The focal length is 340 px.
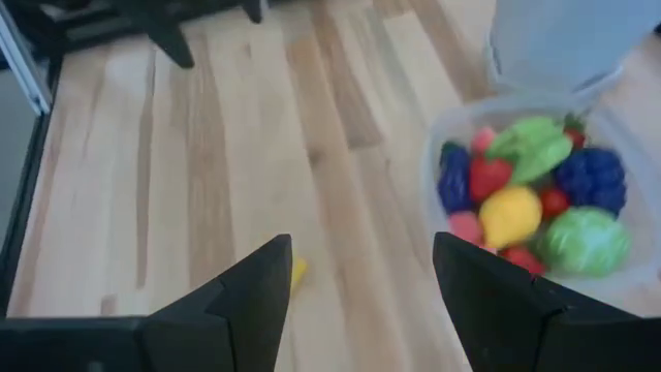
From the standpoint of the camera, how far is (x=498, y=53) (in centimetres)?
34.3

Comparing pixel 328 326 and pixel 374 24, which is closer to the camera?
pixel 328 326

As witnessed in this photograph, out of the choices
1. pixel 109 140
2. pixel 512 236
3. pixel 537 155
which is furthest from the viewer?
pixel 109 140

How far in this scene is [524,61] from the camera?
31.3 centimetres

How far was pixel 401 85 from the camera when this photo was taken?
383 mm

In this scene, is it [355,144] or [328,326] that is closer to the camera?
[328,326]

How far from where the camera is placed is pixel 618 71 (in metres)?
0.324

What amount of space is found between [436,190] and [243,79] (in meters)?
0.279

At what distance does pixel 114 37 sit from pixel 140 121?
177 mm

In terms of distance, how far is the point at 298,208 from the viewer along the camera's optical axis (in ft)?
1.091

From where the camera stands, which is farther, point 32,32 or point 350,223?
point 32,32

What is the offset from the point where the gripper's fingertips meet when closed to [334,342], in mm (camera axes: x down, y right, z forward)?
(108, -8, 165)

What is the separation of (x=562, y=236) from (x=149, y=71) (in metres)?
0.501

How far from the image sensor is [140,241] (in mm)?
340

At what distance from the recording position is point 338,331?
0.278 m

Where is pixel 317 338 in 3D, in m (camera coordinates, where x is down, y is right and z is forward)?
(0.124, -0.012, 0.278)

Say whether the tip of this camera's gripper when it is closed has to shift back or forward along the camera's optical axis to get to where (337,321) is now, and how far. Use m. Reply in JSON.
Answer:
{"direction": "forward", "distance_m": 0.172}

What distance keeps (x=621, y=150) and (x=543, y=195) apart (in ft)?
0.225

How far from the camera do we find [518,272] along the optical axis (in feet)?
0.248

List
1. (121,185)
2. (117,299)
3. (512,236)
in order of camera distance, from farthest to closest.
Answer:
(121,185) > (117,299) > (512,236)

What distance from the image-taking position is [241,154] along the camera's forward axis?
1.216ft

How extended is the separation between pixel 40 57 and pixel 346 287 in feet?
1.706

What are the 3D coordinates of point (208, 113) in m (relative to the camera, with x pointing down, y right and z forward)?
(-0.090, -0.148, 0.403)

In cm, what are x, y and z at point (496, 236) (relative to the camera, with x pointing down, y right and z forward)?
(3.6, 12.5, 25.5)

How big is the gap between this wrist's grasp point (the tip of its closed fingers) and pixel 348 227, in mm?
208

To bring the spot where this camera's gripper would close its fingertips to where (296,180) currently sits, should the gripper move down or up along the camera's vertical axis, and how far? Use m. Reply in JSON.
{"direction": "up", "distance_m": 0.027}

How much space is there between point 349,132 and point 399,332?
0.202 meters
